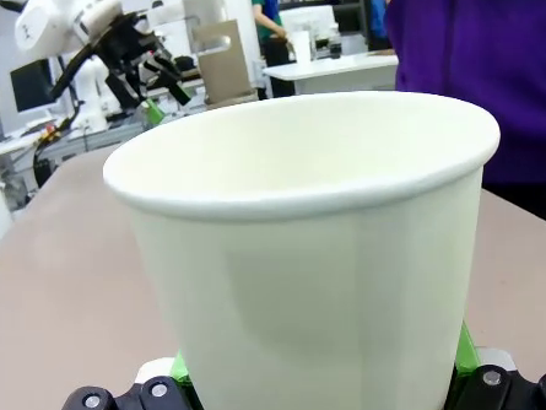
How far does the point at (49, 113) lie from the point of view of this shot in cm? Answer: The point at (49, 113) is at a depth of 313.8 centimeters.
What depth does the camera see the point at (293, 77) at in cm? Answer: From the lens, the point at (293, 77) is about 175.5 centimeters away.
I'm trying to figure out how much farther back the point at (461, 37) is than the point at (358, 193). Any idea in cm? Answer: Behind the point at (358, 193), at a greater camera distance, sits the point at (461, 37), by 38.3 centimeters.
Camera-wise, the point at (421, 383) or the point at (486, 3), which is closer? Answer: Comparing the point at (421, 383) and the point at (486, 3), the smaller distance from the camera belongs to the point at (421, 383).
